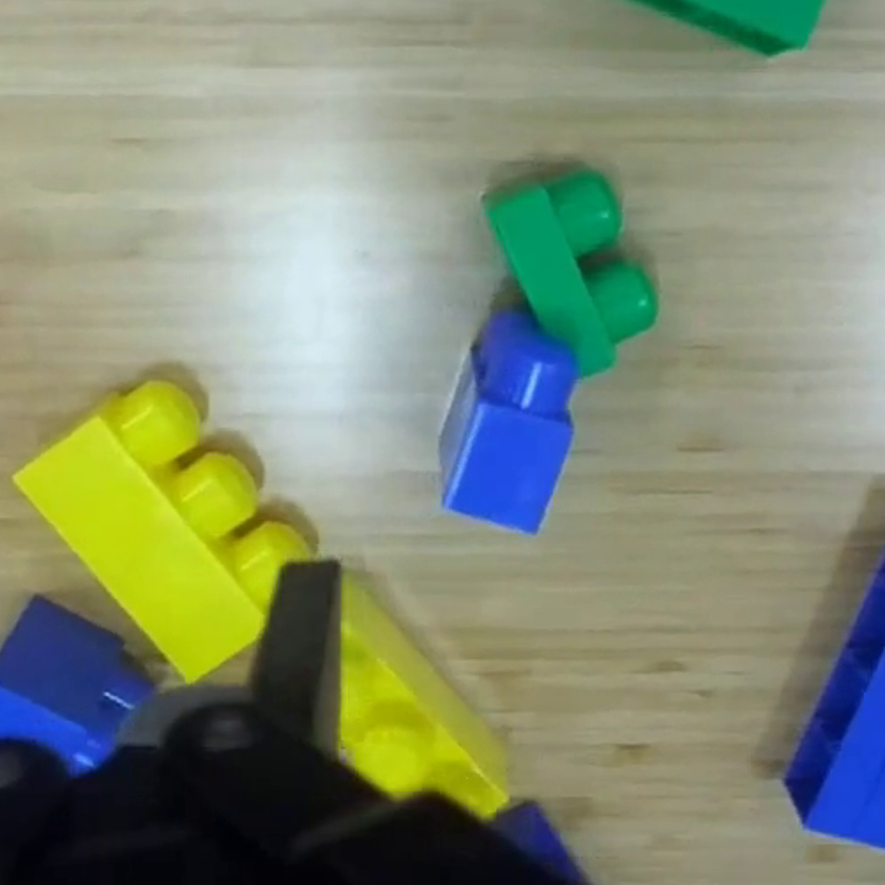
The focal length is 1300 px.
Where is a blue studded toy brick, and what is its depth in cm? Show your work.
Position in the image: (504, 446)
Opposite edges: (479, 518), (542, 330)
Size in the image = sqrt((542 - 479)^2 + (518 - 330)^2) = 198 px
Physical size: about 6.3 cm
Distance from the camera = focal length * physical size / size in the image = 1300 * 6.3 / 198 = 41.4 cm
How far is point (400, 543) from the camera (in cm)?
47.3
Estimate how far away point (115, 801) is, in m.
0.113
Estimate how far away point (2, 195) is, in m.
0.424
